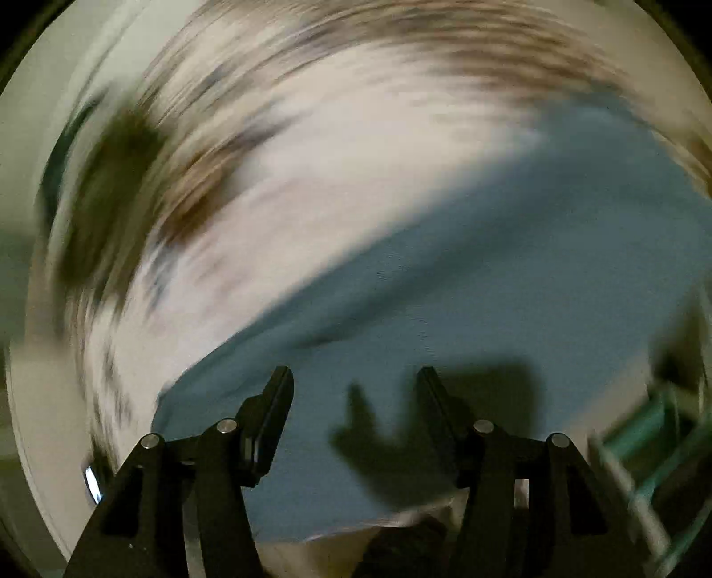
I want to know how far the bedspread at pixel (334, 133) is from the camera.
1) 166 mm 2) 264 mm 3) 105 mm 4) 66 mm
3
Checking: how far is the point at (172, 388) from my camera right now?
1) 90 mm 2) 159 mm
2
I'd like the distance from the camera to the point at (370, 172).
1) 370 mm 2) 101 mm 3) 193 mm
2
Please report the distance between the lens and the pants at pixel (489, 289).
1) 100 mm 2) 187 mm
1
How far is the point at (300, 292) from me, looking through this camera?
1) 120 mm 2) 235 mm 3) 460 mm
1
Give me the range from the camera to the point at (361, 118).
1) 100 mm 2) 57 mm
1
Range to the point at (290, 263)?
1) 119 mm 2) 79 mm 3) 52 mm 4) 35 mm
1
